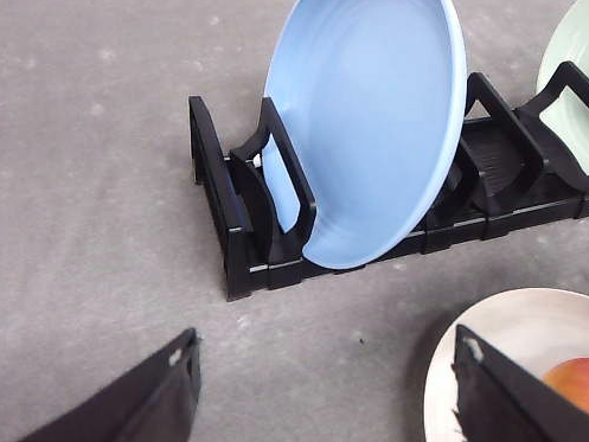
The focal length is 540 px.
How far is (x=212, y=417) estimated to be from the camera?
0.33 m

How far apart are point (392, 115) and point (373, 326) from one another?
145 millimetres

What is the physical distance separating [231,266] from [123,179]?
14.0 cm

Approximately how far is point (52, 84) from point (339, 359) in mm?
347

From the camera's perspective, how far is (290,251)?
36.7cm

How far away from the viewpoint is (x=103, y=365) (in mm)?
339

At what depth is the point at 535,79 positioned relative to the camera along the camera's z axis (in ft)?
1.83

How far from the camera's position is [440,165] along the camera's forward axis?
0.28m

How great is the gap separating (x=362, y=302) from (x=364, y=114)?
0.435 ft

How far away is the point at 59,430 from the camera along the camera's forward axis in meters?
0.09

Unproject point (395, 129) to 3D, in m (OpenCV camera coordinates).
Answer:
(0.063, -0.057, 0.333)

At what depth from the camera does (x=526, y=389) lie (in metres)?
0.10

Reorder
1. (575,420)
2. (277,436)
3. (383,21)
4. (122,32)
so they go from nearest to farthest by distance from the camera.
(575,420) → (277,436) → (383,21) → (122,32)

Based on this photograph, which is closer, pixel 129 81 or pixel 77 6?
pixel 129 81

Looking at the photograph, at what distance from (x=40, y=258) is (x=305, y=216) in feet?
0.61

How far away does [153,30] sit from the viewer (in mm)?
551

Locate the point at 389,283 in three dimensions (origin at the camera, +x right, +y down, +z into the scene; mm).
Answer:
(70, 47, 395)

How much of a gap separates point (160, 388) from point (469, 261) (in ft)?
1.16

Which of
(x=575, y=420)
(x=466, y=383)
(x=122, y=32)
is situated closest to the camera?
(x=575, y=420)

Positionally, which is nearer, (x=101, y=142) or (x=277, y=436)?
(x=277, y=436)

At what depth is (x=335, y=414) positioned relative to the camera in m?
0.33

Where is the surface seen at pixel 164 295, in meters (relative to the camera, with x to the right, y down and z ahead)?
(-0.088, 0.051, 0.372)

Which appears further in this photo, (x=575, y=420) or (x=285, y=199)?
(x=285, y=199)
